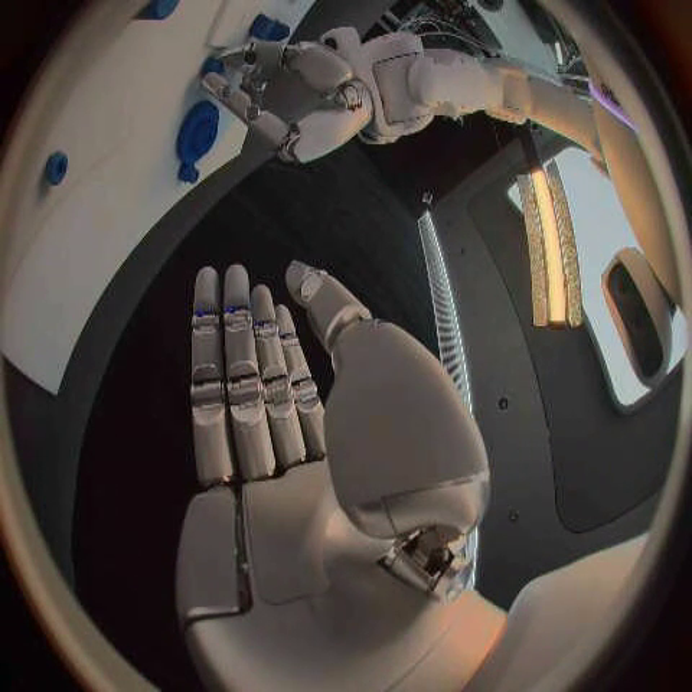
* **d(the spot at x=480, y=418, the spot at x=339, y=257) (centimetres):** 151.7
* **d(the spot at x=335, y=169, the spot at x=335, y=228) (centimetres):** 67.4
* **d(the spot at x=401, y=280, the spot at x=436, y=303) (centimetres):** 64.4
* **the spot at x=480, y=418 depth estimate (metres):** 1.346
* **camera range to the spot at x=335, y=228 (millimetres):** 1223
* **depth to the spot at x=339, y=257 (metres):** 1.172
